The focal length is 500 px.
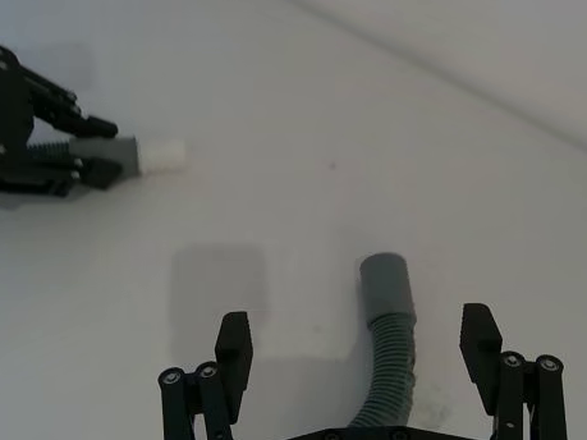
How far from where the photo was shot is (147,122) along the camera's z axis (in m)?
0.372

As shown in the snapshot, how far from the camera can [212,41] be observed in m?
0.426

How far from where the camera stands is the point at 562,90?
0.407 meters

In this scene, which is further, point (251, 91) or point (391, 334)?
point (251, 91)

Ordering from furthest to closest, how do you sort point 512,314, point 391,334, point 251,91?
point 251,91
point 512,314
point 391,334

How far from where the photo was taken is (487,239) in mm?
350

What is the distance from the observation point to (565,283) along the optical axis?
338mm

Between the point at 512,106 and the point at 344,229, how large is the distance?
0.214 metres

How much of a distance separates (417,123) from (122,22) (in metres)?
0.257

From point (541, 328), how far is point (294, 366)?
166 mm

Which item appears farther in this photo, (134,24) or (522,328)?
(134,24)

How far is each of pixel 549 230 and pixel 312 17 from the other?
28.0cm

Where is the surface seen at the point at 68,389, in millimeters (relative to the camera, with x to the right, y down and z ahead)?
(-115, 87, 268)

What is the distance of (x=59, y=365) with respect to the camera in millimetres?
274

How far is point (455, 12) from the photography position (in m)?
0.411

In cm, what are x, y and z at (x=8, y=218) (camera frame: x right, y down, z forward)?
(-17.1, -0.1, 31.7)

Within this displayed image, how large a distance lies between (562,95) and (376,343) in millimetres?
295

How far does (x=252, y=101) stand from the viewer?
0.394m

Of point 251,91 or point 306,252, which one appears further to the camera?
point 251,91

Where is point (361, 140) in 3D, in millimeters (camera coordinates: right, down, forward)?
(53, -62, 385)

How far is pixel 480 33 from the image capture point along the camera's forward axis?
412 millimetres

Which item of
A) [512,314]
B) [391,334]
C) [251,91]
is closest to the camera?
[391,334]

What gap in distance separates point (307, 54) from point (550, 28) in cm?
19.8
